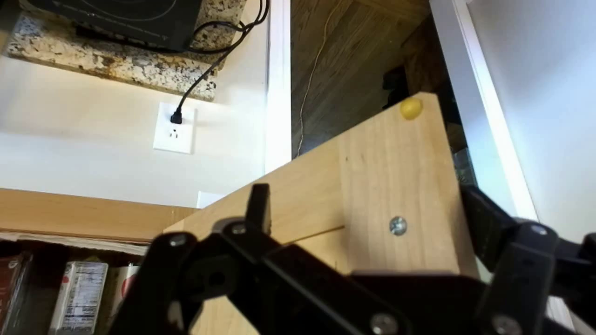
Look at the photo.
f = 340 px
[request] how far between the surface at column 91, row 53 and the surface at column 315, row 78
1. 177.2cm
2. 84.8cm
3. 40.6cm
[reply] 1
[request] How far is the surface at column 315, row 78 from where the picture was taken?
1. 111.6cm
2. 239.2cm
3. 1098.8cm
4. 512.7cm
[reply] 2
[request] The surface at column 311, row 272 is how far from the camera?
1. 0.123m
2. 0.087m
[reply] 2
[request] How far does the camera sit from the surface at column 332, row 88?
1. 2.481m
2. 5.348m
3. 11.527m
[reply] 1
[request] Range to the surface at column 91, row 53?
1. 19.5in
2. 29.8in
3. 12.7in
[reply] 2
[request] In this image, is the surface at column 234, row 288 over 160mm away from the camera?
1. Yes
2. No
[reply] 2
